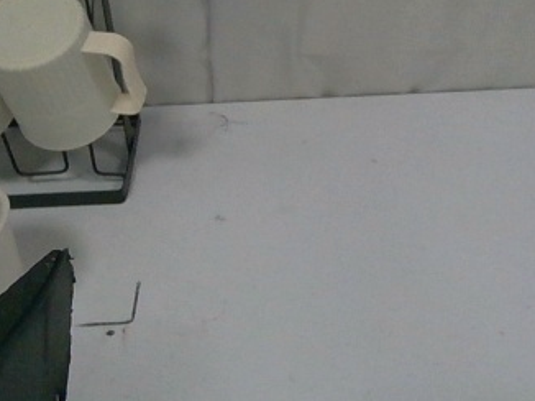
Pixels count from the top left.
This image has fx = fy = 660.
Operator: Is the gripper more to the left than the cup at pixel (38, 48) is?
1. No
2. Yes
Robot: 1. No
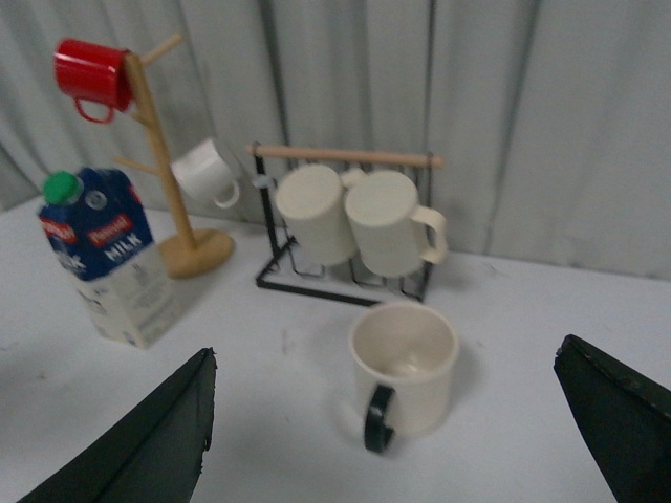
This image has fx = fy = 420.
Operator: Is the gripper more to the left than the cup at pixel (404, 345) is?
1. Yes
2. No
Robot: 1. Yes
